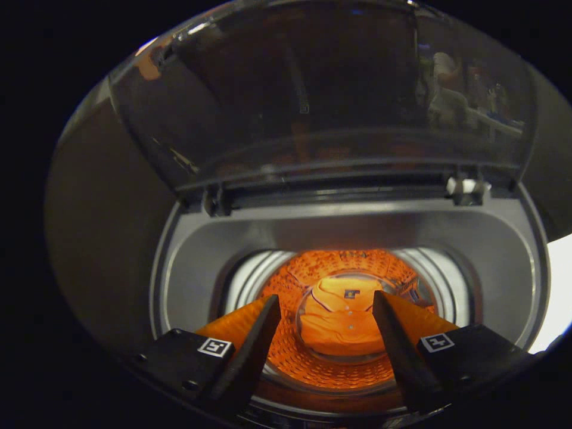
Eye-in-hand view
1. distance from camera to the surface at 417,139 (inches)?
Looks like 5.3 in.
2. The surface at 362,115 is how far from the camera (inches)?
The depth is 5.3 in.
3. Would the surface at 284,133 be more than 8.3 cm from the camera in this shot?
Yes
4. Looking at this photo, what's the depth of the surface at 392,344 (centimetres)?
Estimated at 7.4 cm.
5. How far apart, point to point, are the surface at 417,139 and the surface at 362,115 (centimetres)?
About 6.0 cm, straight-line.
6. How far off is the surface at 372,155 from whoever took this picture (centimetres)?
It's about 16.5 cm away.
